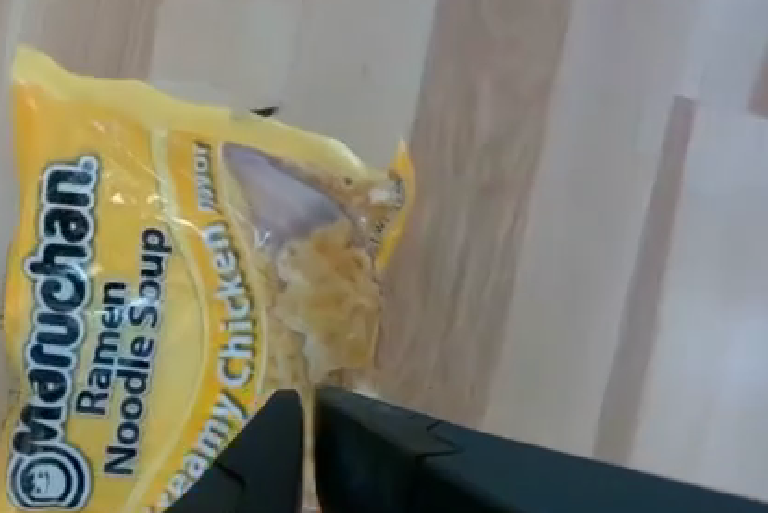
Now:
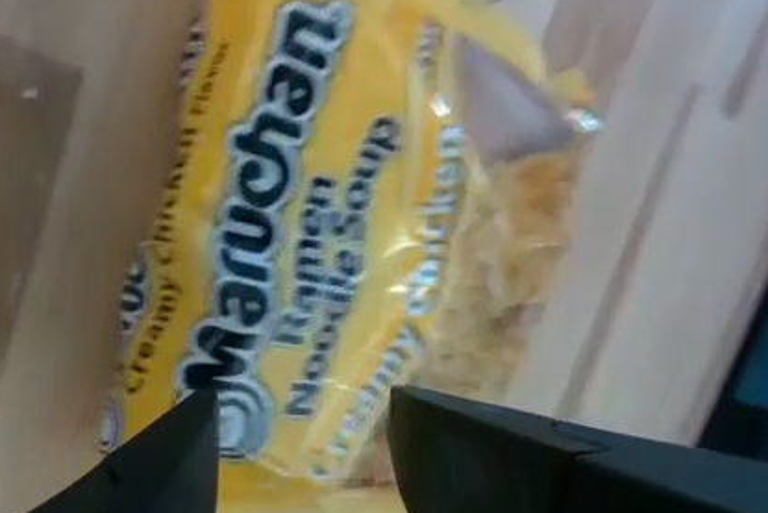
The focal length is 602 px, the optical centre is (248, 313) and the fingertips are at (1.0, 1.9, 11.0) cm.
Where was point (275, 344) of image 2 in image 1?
[81, 415]
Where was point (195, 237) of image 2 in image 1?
[15, 340]
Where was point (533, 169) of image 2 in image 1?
[322, 242]
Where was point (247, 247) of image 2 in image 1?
[57, 342]
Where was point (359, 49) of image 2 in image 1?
[113, 184]
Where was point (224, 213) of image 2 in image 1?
[35, 320]
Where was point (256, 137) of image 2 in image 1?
[49, 262]
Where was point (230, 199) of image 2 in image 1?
[38, 309]
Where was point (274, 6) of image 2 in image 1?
[40, 172]
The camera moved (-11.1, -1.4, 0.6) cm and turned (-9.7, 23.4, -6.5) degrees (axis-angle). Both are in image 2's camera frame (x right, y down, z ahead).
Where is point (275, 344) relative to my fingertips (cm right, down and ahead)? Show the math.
In image 1: (81, 415)
Lens distortion: small
With the camera's turn undone = (81, 415) rotated by (9.7, -23.4, 6.5) degrees = (-241, 283)
Disparity in x = -241 − 275 = -516 px
Pixels from centre = -241 − 248 = -489 px
Depth = (focal length × move right − pixels from centre × move ahead) / disparity = (602 × (-11.1) − (-489) × 0.6) / (-516) = (-6682.2 − (-293.4)) / (-516) = -6388.8 / (-516) = 12.4 cm
Right of the camera = (x − centre x) × depth / focal length = (275 − 248) × 12.4 / 602 = 0.6 cm
Down from the camera = (y − centre y) × depth / focal length = (344 − 313) × 12.4 / 602 = 0.6 cm
Offset = (right, down, depth) − fingertips = (0.6, 0.6, 12.4) − (1.0, 1.9, 11.0) = (-0.4, -1.3, 1.4) cm
Between the fingers? no
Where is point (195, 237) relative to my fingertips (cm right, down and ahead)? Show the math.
In image 1: (15, 340)
Lens distortion: small
With the camera's turn undone = (15, 340) rotated by (9.7, -23.4, 6.5) degrees = (-346, 176)
Disparity in x = -346 − 195 = -541 px
Pixels from centre = -346 − 248 = -594 px
Depth = (focal length × move right − pixels from centre × move ahead) / disparity = (602 × (-11.1) − (-594) × 0.6) / (-541) = (-6682.2 − (-356.4)) / (-541) = -6325.8 / (-541) = 11.7 cm
Right of the camera = (x − centre x) × depth / focal length = (195 − 248) × 11.7 / 602 = -1.0 cm
Down from the camera = (y − centre y) × depth / focal length = (237 − 313) × 11.7 / 602 = -1.5 cm
Offset = (right, down, depth) − fingertips = (-1.0, -1.5, 11.7) − (1.0, 1.9, 11.0) = (-2.0, -3.4, 0.7) cm
Between the fingers? no
